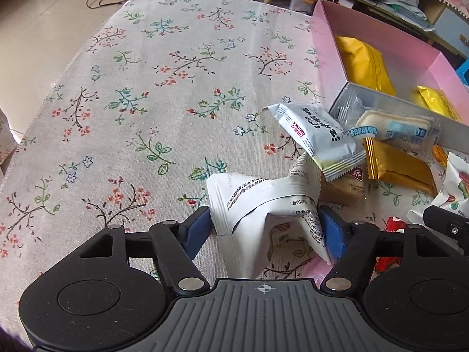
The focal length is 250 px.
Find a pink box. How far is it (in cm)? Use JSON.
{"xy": [413, 62], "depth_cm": 37.8}
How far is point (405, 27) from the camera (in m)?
0.961
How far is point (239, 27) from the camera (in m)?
0.295
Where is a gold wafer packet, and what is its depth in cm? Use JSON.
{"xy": [387, 162], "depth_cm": 20.0}
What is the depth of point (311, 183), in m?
0.147
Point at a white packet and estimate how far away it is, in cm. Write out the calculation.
Position in the image: (245, 205)
Endpoints: (215, 229), (316, 208)
Span in the image = √((316 − 215)² + (229 − 208)²) = 103 px
True span ≈ 5.5 cm
Distance = focal length × true span / span in the image = 250 × 5.5 / 103 = 13.3 cm
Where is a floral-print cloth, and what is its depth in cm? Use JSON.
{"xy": [157, 106], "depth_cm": 20.1}
